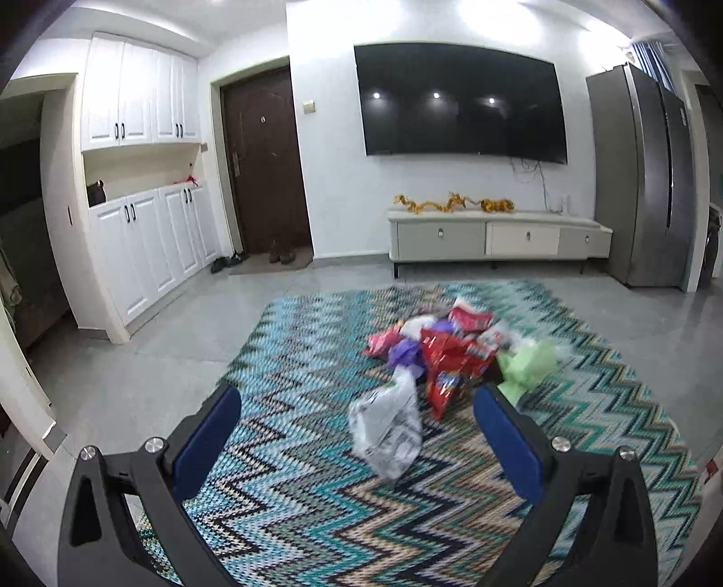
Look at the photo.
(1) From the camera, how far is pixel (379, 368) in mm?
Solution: 356
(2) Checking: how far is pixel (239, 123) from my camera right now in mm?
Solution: 2211
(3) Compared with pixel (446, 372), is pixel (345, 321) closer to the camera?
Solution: no
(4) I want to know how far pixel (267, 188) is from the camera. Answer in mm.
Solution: 2503
